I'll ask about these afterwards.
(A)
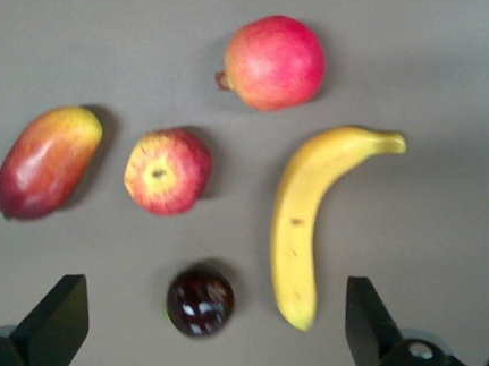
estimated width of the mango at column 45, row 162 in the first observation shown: 6.2 cm
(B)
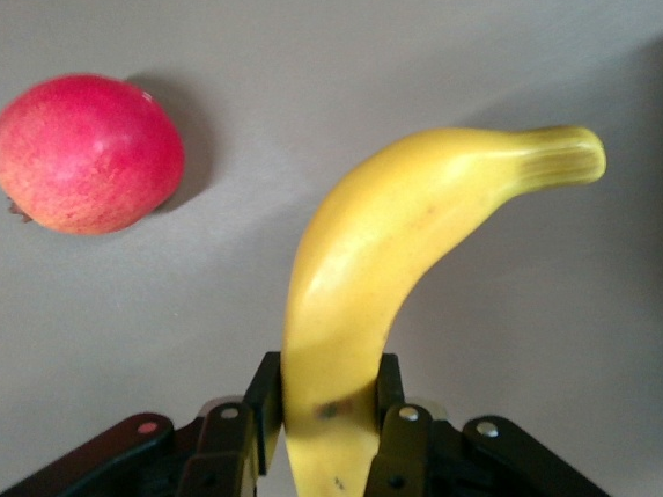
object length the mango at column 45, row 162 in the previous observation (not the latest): 11.7 cm
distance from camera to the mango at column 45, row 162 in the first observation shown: 36.7 cm
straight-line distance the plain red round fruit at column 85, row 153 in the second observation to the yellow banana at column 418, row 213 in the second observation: 14.5 cm
